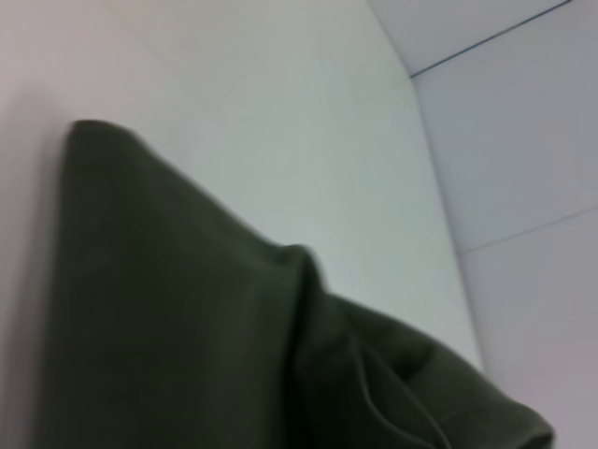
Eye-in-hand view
What's the distance from my viewpoint to the spot at pixel (178, 70) in millimeters? Format: JSON
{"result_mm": 314}
What's the distance from my viewpoint to the spot at pixel (387, 203) in millimeters? Format: JSON
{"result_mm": 620}
What's the distance from my viewpoint to the spot at pixel (19, 23) in millimeters? Format: JSON
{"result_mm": 217}
What's the distance from my viewpoint to the spot at pixel (134, 295) in millimeters? Format: JSON
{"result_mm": 177}
What's the distance from my viewpoint to the spot at pixel (502, 267) in millimeters? Format: JSON
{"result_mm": 841}
What's the distance from my viewpoint to the spot at pixel (144, 154) in millimeters? Format: JSON
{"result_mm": 211}
the depth at the spot at pixel (138, 152) in millimeters? Format: JSON
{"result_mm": 209}
how far is the spot at pixel (138, 152) from the spot at pixel (134, 295) in real life
(Unit: millimeters) Format: JSON
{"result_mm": 59}
